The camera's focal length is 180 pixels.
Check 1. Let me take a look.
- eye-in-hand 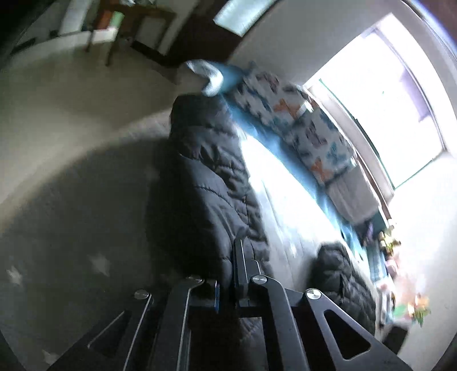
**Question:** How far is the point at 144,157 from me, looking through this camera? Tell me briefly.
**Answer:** About 22.4 centimetres.

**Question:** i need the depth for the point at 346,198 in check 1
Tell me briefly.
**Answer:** That's 176.0 centimetres.

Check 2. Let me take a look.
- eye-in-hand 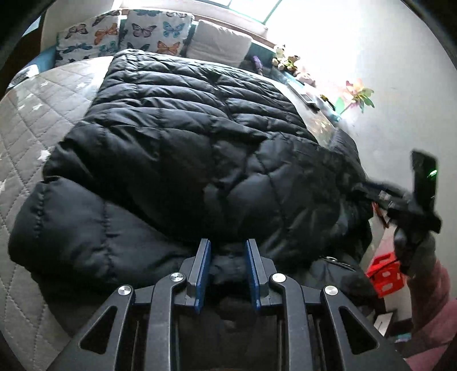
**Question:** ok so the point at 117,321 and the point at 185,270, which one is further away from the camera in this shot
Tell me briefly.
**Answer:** the point at 185,270

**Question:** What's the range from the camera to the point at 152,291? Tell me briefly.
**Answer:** Roughly 6.7 centimetres from the viewpoint.

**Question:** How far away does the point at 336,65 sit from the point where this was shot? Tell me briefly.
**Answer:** 143.3 centimetres from the camera.

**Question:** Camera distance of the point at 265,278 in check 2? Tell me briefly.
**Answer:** Somewhere near 8.0 centimetres.

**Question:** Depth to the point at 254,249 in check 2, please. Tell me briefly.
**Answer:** About 10.6 centimetres from the camera.

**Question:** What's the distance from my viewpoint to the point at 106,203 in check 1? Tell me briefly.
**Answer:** About 16.4 centimetres from the camera.

